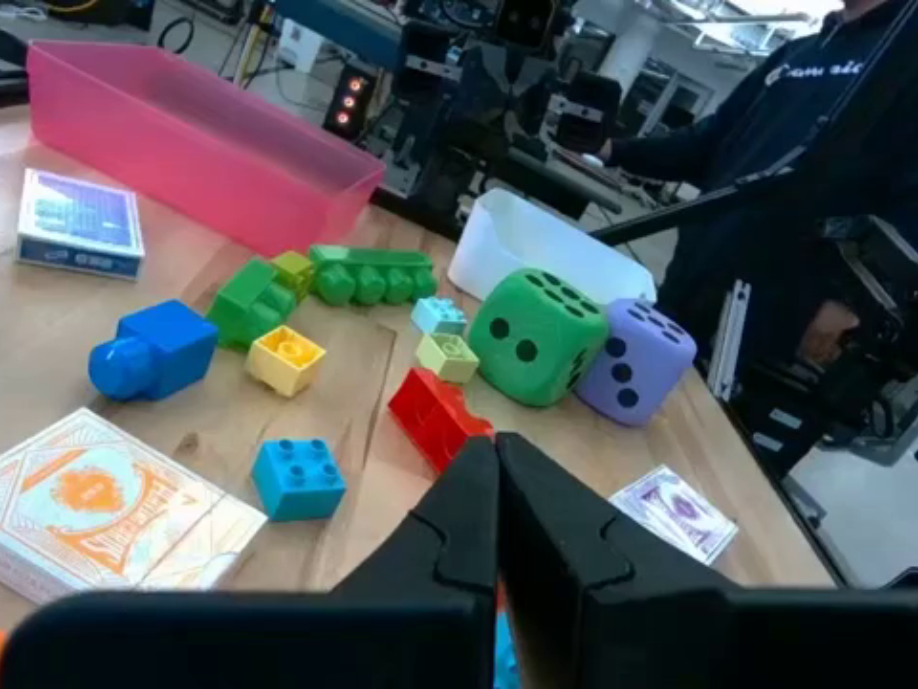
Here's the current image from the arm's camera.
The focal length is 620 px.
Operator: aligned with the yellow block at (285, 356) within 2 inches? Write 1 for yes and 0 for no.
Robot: 0
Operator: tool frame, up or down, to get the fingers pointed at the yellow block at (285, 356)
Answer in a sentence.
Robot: Go down.
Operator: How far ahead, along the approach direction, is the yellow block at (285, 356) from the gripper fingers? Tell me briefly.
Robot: 8.9 inches from the fingertips.
